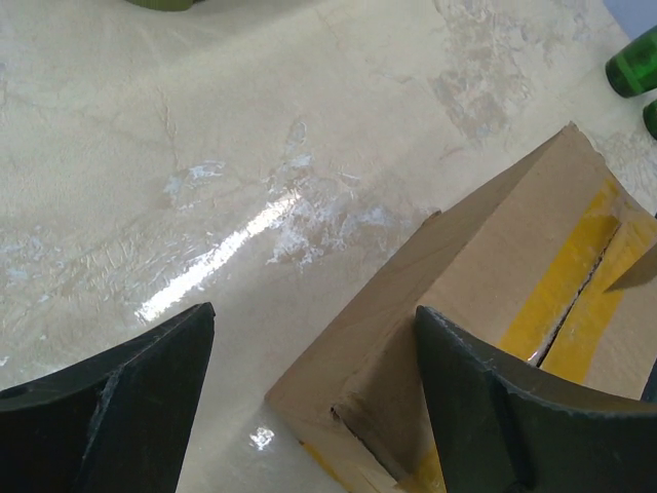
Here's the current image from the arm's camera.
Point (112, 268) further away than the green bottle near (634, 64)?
No

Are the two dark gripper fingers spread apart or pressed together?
Spread apart

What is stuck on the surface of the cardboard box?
Yellow tape is stuck on the cardboard box.

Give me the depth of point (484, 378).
84 millimeters

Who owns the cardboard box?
The photo can't show that

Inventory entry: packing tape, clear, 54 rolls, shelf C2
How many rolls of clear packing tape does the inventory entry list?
54 rolls

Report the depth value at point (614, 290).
197 millimeters

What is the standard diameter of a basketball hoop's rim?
A standard basketball rim is 18 inches, or about 46 centimetres, in diameter.

